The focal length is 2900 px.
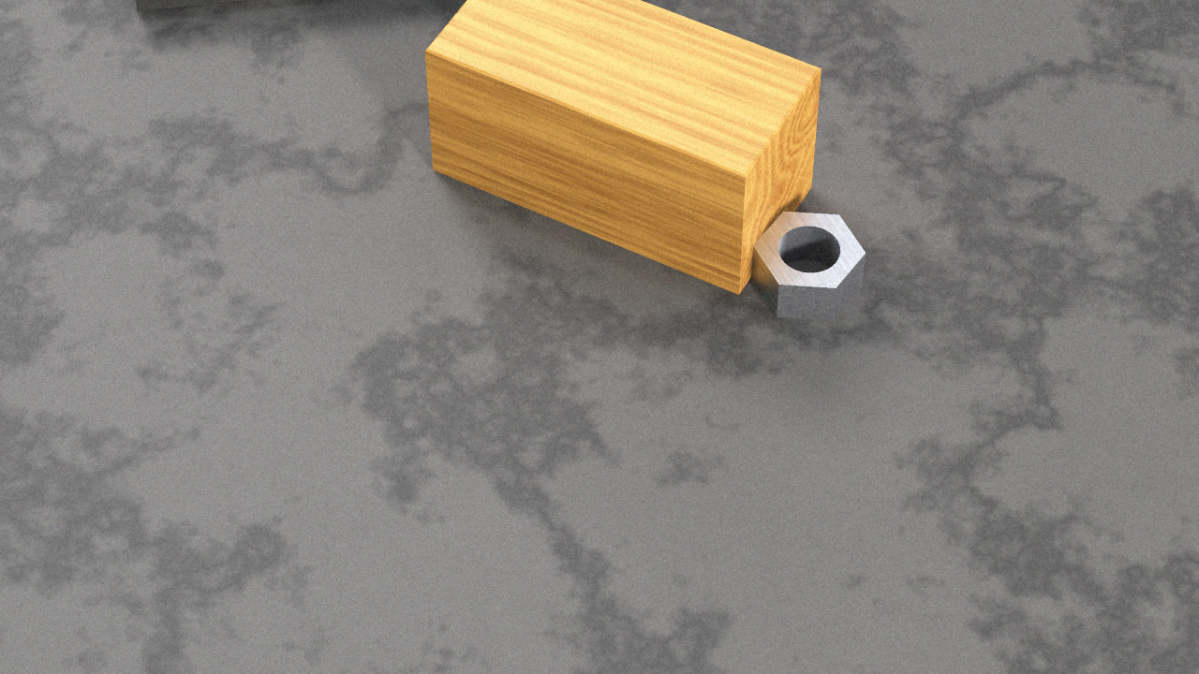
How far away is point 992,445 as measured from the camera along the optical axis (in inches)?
29.04

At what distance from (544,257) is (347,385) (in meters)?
0.067

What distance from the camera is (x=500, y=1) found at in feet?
2.535

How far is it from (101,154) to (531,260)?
12.6cm

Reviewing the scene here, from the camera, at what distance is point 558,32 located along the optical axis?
765 mm

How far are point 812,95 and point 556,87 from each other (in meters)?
0.067

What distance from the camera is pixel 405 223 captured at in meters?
0.786

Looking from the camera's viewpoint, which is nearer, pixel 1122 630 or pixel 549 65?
pixel 1122 630

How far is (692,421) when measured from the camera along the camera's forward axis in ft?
2.436

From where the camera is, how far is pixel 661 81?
754 mm

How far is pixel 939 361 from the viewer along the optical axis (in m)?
0.755

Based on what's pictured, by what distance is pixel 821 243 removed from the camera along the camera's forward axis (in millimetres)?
771

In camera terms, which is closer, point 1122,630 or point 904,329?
point 1122,630

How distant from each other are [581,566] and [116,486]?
0.120 m

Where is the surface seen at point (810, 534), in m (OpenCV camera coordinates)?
(0.052, 0.049, 0.720)

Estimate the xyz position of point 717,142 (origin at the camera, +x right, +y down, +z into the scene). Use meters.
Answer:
(0.030, -0.050, 0.740)
